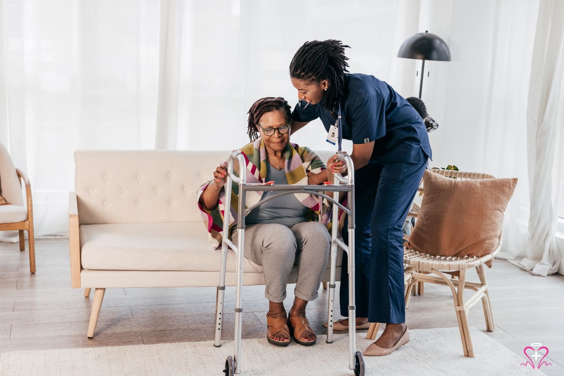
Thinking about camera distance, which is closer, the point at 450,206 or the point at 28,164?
the point at 450,206

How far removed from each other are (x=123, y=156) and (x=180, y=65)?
147 centimetres

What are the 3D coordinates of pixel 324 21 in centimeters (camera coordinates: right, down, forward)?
(32, -126, 422)

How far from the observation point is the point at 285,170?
2.44 m

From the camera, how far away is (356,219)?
245 centimetres

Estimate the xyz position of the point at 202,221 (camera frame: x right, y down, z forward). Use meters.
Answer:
(-0.40, 0.17, 2.81)

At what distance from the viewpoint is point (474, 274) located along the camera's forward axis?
3.52m

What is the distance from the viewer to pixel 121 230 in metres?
2.54

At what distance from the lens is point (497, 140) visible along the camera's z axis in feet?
13.2

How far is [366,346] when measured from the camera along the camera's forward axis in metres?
2.35

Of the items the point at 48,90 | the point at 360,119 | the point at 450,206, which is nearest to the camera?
the point at 360,119

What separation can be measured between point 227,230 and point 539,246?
2.34 m

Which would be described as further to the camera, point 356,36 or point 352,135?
point 356,36

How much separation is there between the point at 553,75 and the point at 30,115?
11.3 feet

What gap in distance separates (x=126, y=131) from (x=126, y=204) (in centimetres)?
147

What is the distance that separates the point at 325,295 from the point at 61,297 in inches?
53.0

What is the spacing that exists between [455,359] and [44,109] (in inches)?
122

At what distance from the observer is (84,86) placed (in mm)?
3922

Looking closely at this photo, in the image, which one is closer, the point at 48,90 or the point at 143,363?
the point at 143,363

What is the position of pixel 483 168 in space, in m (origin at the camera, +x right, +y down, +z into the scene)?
(1.49, -0.14, 4.12)

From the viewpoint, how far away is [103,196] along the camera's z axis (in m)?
2.68

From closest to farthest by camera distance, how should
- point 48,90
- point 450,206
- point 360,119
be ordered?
point 360,119 → point 450,206 → point 48,90

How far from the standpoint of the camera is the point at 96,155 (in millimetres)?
2691
